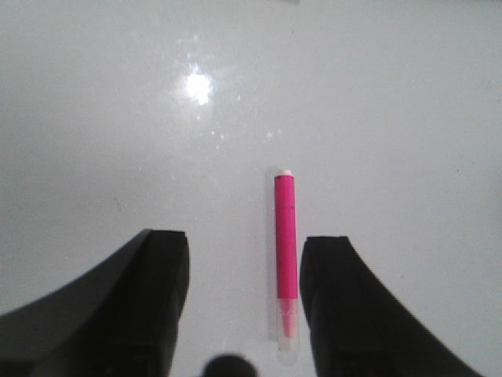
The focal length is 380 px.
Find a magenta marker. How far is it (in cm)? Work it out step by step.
Pixel: (285, 180)
Edges: (276, 261), (295, 260)
Size in pixels = sqrt((295 - 276)**2 + (261 - 260)**2) = 19 px
True size ~ 1.5 cm
Depth = focal length * true size / size in pixels = 380 * 1.5 / 19 = 30.0 cm
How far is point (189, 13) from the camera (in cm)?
34.9
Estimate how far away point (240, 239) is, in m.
0.297
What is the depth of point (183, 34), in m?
0.342
